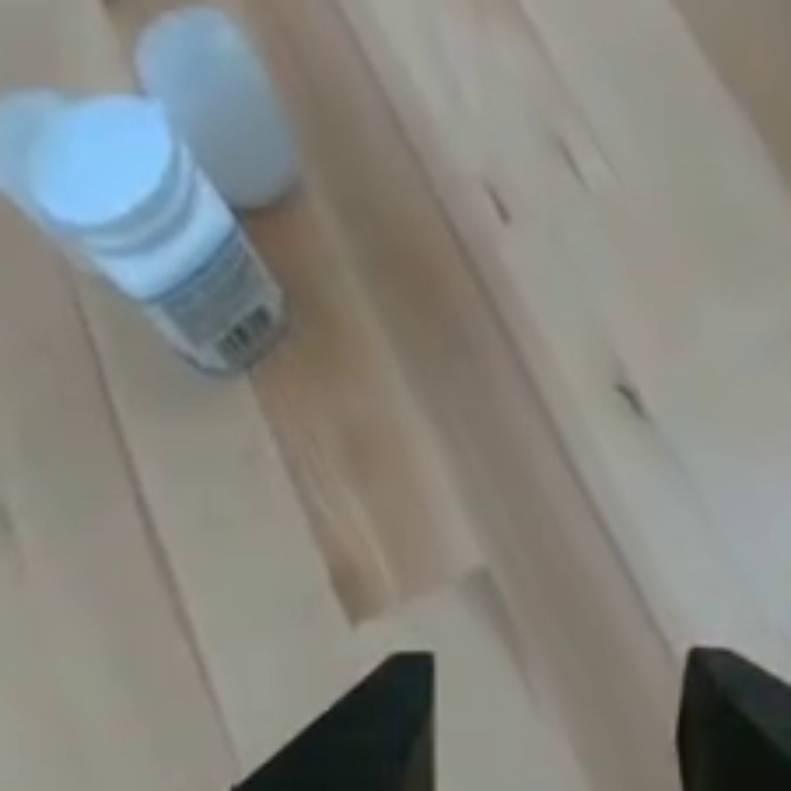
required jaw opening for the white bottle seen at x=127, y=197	0.036 metres
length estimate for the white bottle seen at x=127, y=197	0.089 metres
